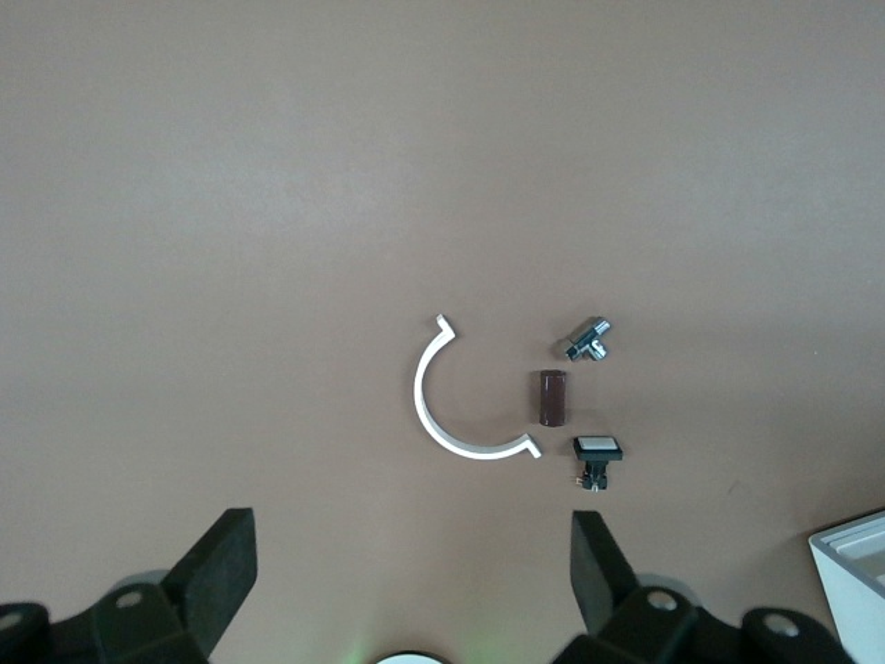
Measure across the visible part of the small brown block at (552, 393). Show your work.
Real span ≈ 6.5 cm
Opposite edges: (552, 370), (552, 426)
Span in the image = 426 − 370 = 56 px
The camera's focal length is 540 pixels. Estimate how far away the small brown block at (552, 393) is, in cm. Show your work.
Distance from the camera = focal length × real span ÷ span in the image = 540 × 6.5 ÷ 56 = 62.7 cm
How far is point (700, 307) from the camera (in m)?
0.611
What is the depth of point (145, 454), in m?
0.655
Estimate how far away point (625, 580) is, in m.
0.116
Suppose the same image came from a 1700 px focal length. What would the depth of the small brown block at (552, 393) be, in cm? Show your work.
Distance from the camera = focal length × real span ÷ span in the image = 1700 × 6.5 ÷ 56 = 197.3 cm
